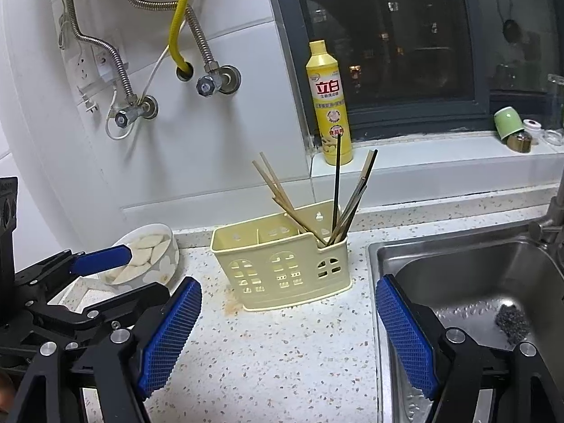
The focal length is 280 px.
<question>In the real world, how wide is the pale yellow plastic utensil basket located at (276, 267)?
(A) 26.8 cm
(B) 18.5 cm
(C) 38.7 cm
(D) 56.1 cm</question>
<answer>B</answer>
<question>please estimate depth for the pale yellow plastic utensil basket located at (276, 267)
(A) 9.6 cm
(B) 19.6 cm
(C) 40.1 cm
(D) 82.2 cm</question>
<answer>C</answer>
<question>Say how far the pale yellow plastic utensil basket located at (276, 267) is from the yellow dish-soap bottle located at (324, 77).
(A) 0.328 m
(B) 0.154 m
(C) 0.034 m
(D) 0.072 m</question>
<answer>A</answer>
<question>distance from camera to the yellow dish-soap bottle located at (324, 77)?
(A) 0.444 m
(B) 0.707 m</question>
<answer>A</answer>
